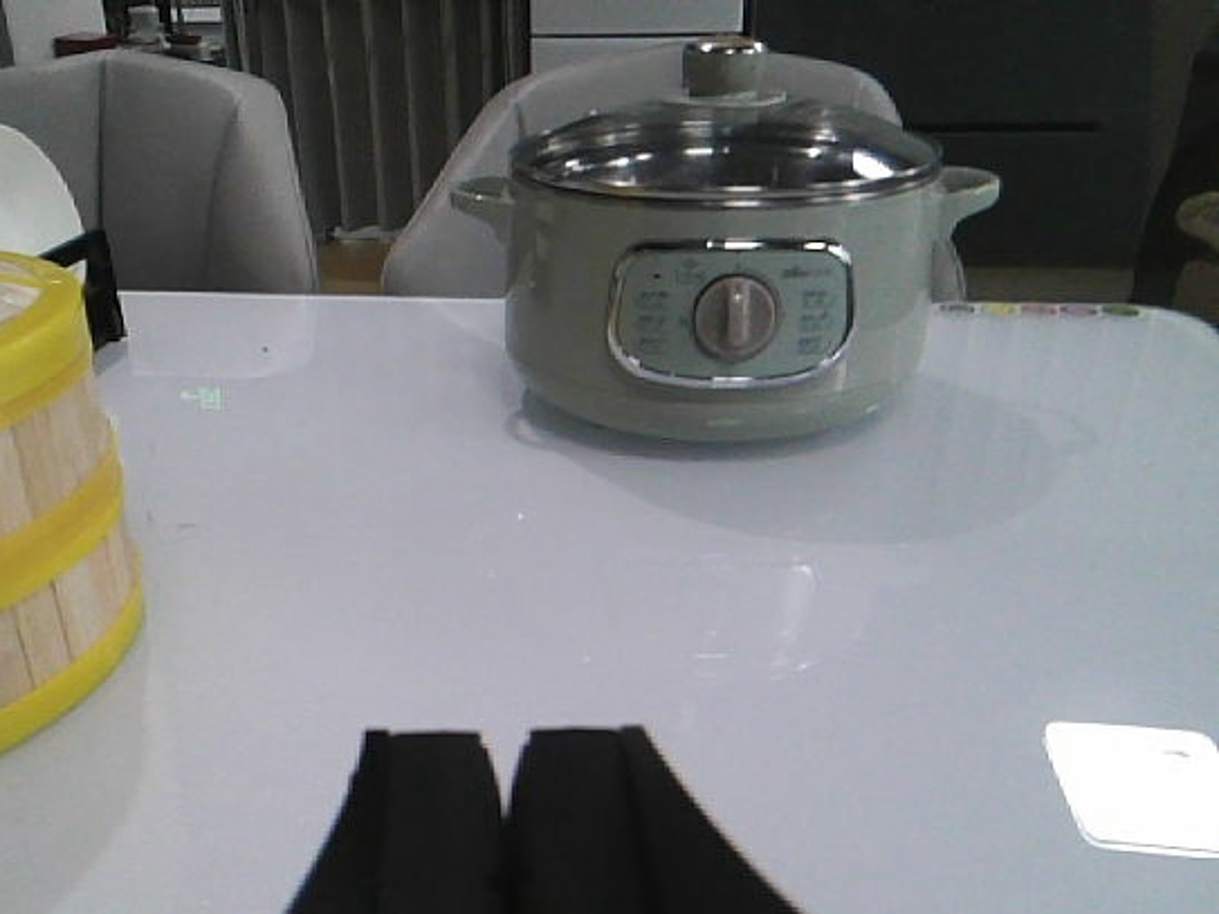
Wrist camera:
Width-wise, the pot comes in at 25.8 cm.
